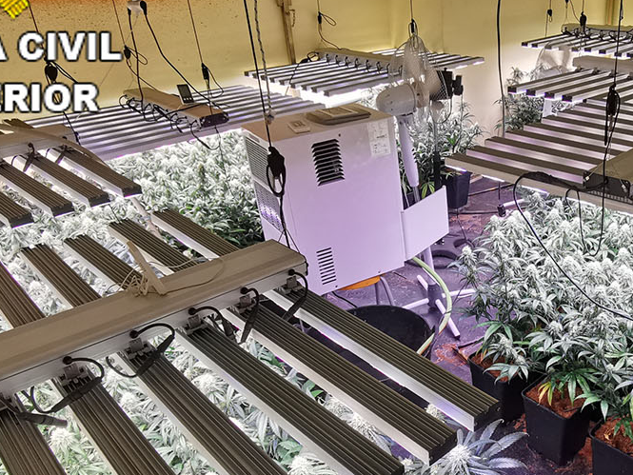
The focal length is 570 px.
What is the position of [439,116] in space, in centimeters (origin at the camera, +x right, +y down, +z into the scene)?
(146, -143, 651)

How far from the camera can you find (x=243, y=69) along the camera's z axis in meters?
6.94

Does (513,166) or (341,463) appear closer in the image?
(341,463)

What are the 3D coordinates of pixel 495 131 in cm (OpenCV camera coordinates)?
(259, -153, 781)

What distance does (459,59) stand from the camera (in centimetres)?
621

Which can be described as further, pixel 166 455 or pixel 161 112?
pixel 161 112

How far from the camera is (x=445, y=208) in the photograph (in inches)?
145

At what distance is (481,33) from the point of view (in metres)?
7.02

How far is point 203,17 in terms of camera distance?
6.53 meters

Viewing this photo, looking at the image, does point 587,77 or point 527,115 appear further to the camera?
point 527,115

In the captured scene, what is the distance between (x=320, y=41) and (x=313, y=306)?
6.49m

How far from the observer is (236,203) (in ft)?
17.2

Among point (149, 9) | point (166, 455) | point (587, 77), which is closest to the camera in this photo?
point (166, 455)

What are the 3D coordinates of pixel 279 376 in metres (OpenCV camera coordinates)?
(-0.05, 0.25, 1.08)

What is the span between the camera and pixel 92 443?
41.7 inches

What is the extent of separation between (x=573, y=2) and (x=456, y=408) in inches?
336

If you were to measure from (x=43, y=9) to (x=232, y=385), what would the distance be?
18.9 ft

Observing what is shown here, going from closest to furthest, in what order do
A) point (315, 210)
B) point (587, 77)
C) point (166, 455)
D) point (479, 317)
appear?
1. point (166, 455)
2. point (315, 210)
3. point (479, 317)
4. point (587, 77)

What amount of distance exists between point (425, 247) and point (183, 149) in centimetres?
312

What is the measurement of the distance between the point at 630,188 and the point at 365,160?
4.82 feet

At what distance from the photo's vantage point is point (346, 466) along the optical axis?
88 centimetres

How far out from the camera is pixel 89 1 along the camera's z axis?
19.7 ft

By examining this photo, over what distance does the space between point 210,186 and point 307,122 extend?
2.45 metres
